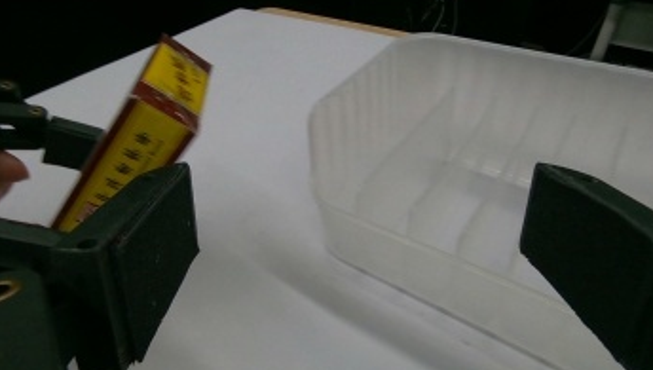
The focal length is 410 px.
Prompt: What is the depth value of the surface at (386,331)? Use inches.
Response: About 8.5 inches.

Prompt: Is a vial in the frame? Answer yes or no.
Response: No.

